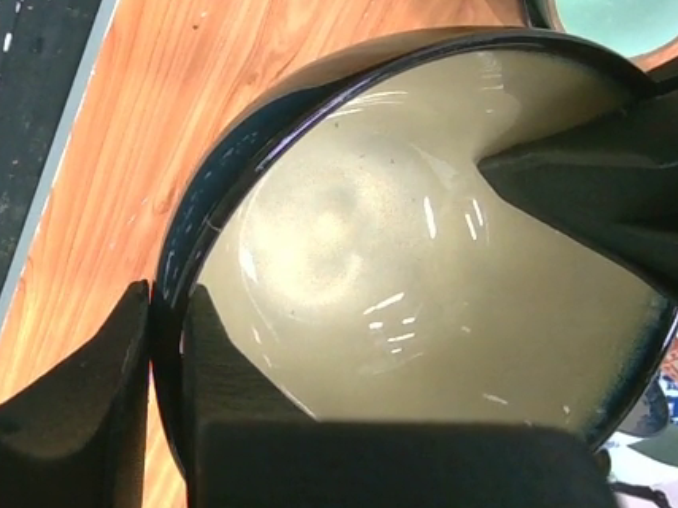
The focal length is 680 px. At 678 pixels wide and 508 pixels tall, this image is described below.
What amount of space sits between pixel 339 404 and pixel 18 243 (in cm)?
18.7

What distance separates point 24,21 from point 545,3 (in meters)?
0.20

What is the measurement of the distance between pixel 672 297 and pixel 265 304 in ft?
0.29

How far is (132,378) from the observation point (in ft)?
0.34

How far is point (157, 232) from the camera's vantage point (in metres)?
0.33

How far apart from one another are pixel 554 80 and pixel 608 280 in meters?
0.06

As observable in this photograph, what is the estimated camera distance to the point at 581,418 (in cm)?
18.5

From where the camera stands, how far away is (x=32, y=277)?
0.31m

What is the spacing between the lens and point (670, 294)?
0.17m

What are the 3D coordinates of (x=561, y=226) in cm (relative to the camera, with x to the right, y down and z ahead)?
(5.2, -0.7, 17.7)

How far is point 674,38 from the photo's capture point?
1.084 feet

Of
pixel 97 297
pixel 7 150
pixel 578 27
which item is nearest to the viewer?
pixel 7 150

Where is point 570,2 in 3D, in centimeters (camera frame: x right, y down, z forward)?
(9.8, -10.9, 31.3)

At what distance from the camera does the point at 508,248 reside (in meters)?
0.19

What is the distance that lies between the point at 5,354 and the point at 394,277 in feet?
0.76

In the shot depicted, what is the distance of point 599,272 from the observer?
184 mm

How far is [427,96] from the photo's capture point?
15.5cm

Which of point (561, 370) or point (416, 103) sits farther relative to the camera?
point (561, 370)

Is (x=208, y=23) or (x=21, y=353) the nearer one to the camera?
(x=208, y=23)

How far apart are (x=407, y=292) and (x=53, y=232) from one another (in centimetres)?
18.6

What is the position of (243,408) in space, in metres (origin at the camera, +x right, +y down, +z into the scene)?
(-0.012, 0.018, 0.082)

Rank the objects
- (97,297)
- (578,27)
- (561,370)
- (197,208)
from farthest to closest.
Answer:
(97,297)
(578,27)
(561,370)
(197,208)

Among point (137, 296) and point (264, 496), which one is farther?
point (137, 296)
